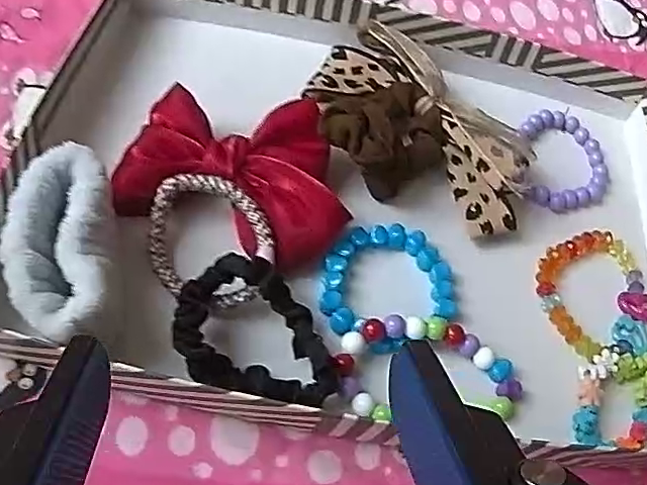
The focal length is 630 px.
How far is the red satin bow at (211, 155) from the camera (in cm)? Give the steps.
Physical size ≈ 9.8 cm
Opposite edges: (141, 132), (339, 199)
Size in the image = sqrt((339 - 141)^2 + (199 - 132)^2) = 209 px
Depth = focal length * physical size / size in the image = 630 * 9.8 / 209 = 29.5 cm
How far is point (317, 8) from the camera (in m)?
0.337
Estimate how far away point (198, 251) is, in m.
0.274
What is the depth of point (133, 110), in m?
0.319
